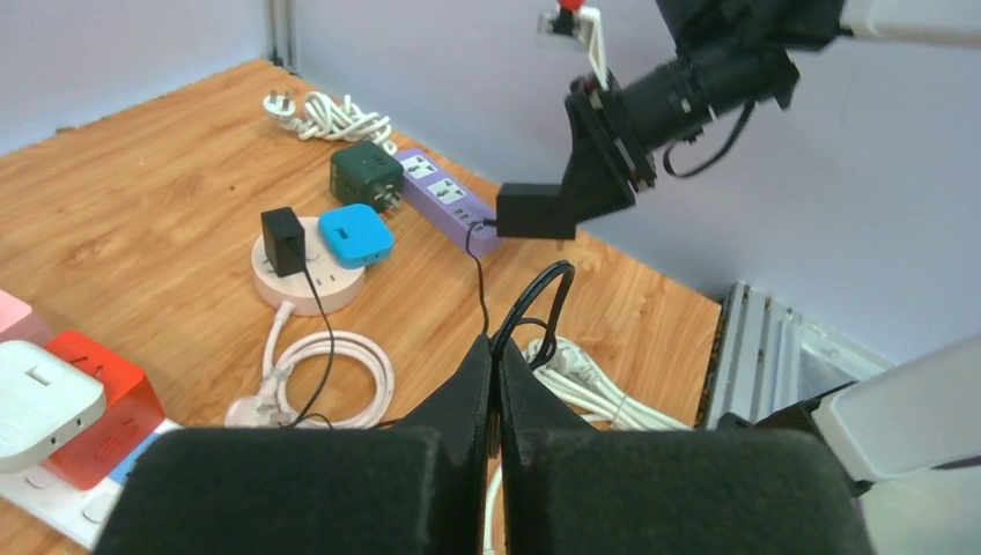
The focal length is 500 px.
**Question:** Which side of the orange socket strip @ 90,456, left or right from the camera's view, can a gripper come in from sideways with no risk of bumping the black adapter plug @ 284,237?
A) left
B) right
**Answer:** A

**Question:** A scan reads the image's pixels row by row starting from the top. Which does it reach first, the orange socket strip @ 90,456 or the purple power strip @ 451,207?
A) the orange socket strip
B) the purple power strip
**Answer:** B

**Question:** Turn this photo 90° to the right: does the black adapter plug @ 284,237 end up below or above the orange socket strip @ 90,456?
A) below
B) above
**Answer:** A

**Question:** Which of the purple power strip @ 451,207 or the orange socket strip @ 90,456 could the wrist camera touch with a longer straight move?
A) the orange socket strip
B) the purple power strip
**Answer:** B

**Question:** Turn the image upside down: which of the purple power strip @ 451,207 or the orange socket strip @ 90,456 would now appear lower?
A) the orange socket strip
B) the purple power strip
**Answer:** B

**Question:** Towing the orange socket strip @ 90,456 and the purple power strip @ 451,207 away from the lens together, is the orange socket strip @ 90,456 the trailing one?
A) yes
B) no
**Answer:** A

